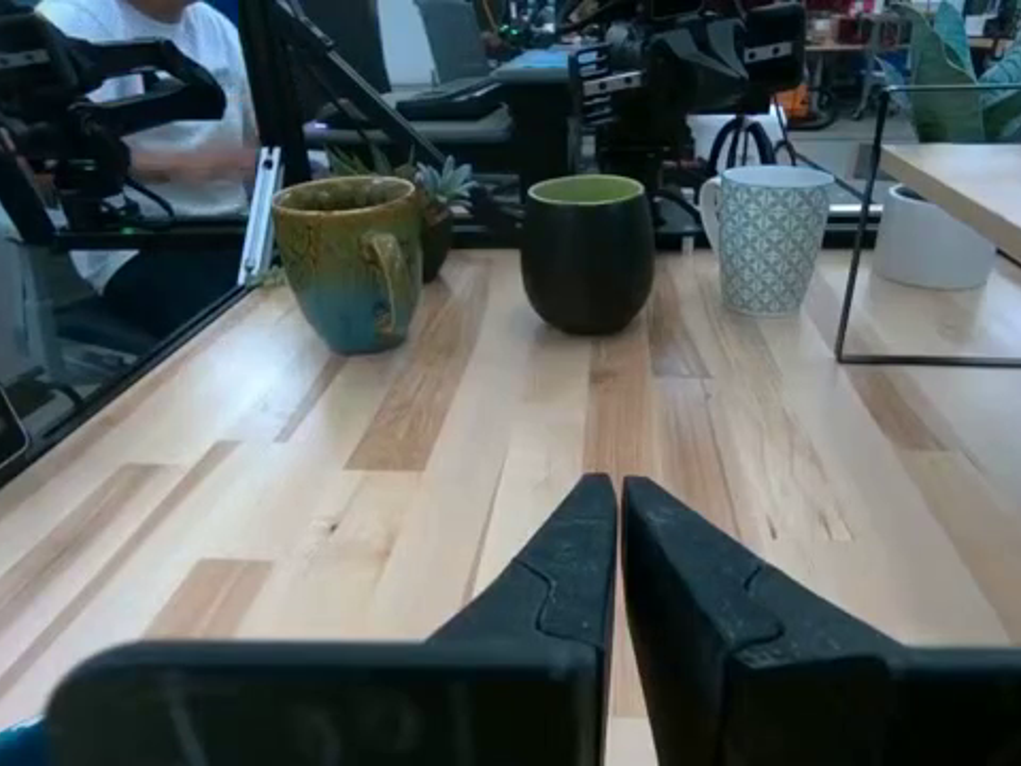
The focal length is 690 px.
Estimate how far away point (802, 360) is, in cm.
51.3
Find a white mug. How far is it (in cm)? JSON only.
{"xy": [764, 203], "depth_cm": 53.9}
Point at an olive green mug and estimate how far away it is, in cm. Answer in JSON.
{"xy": [347, 220], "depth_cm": 46.5}
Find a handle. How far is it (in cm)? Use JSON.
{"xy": [711, 192], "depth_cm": 60.1}
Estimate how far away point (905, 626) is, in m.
0.289
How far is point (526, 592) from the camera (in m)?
0.067
